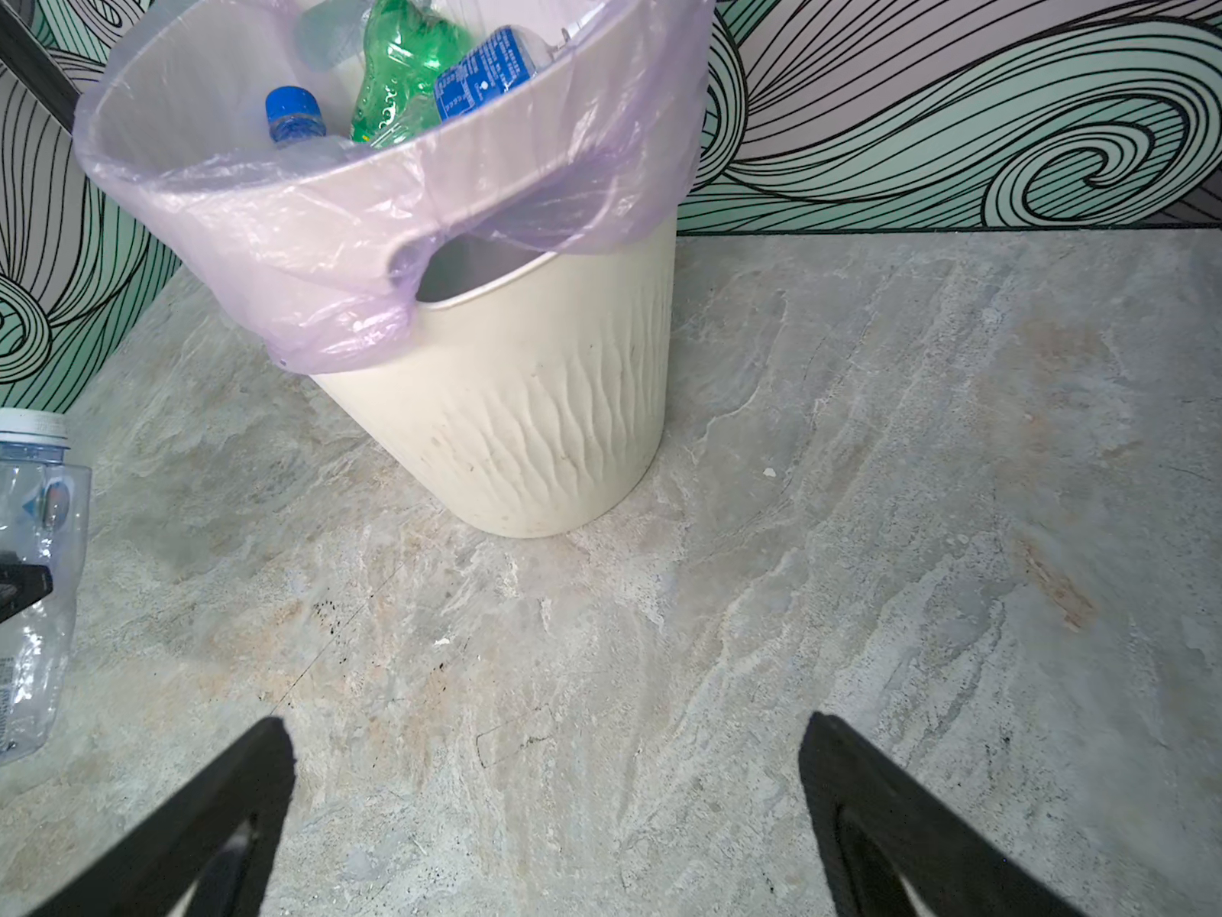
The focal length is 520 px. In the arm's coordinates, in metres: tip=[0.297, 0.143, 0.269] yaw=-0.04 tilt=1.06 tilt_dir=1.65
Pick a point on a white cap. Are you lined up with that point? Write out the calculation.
White cap: at (27, 428)
Spot straight below the gripper: (629, 793)
Error right in the image ≈ -0.318 m
Error up in the image ≈ 0.168 m
Image right, in the arm's axes = (cos(yaw), sin(yaw)) = (cos(-0.04), sin(-0.04)) = (0.999, -0.040)
Image up, in the arm's axes = (-sin(yaw), cos(yaw)) = (0.040, 0.999)
Move = error right × image right + error up × image up = -0.318 × (0.999, -0.040) + 0.168 × (0.040, 0.999) = (-0.311, 0.181) m
Target = tip + move = (0.297, 0.143) + (-0.311, 0.181) = (-0.014, 0.324) m
Length of the move = √((-0.311)² + 0.181²) = 0.360 m
Lined up (within 0.02 m)? 0.360 ≥ 0.02, so no
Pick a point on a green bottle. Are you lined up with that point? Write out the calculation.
Green bottle: at (418, 46)
Spot straight below the gripper: (629, 793)
Error right in the image ≈ -0.073 m
Error up in the image ≈ 0.346 m
Image right, in the arm's axes = (cos(yaw), sin(yaw)) = (cos(-0.04), sin(-0.04)) = (0.999, -0.040)
Image up, in the arm's axes = (-sin(yaw), cos(yaw)) = (0.040, 0.999)
Move = error right × image right + error up × image up = -0.073 × (0.999, -0.040) + 0.346 × (0.040, 0.999) = (-0.059, 0.349) m
Target = tip + move = (0.297, 0.143) + (-0.059, 0.349) = (0.238, 0.492) m
Length of the move = √((-0.059)² + 0.349²) = 0.354 m
Lined up (within 0.02 m)? 0.354 ≥ 0.02, so no
